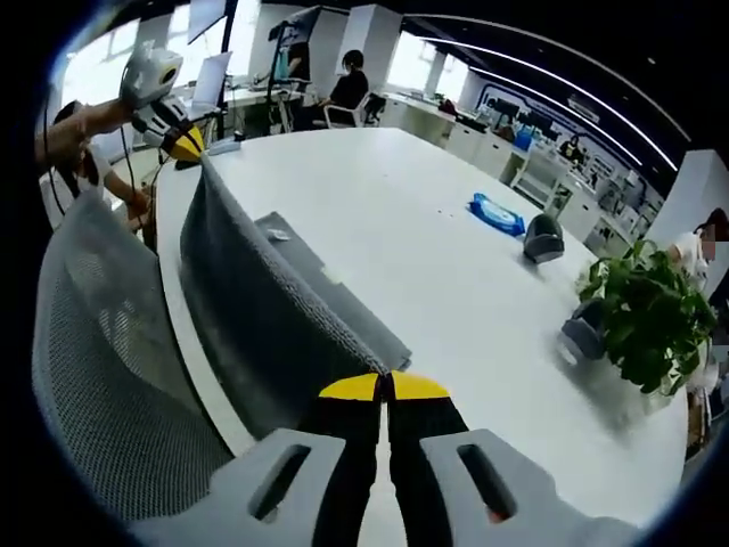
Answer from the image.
[request] Find the distance between the point at 420,237 and the towel at pixel 261,308. I need it in inches.
[reply] 14.6 inches
[request] How far is the point at 420,237 from me, looking through this camera, in inches?
[reply] 18.7 inches
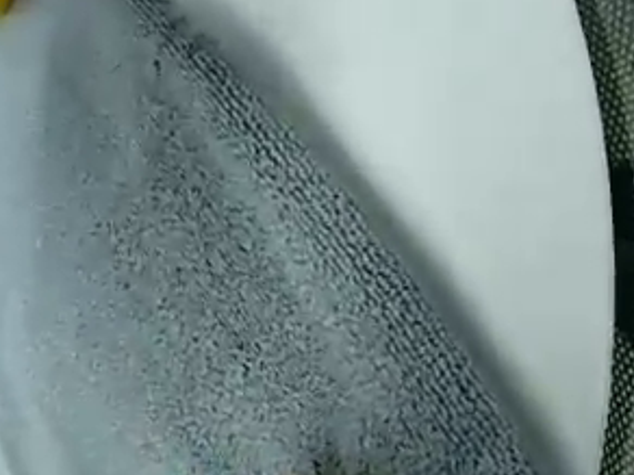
[request] Find the distance between the point at 281,213 and the point at 606,85. I need it in inches.
[reply] 3.4 inches
[request] How far is the point at 61,426 from me, looking through this camera, in inches?
[reply] 6.0 inches
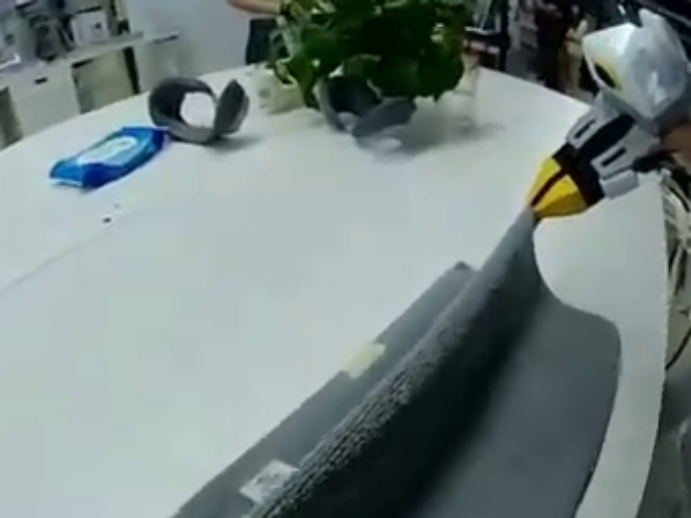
[request] Find the distance between the white table at pixel 3,402 and the potted plant at pixel 380,35. I need it in inches.
[reply] 27.6 inches
[request] How far is the potted plant at pixel 380,35 from me, looking through this camera, in inches?
[reply] 25.2 inches
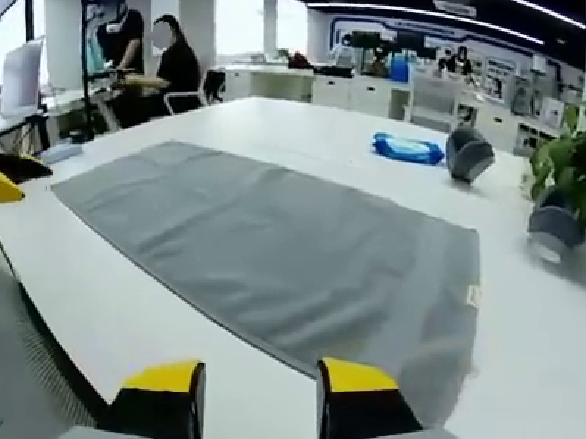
[request] Find the distance between the point at 162,191 and the towel at pixel 272,248. I need it in inches.
[reply] 9.2 inches
[request] How far is the towel at pixel 272,248 from me, looking through this camera, in inches?
[reply] 14.4 inches
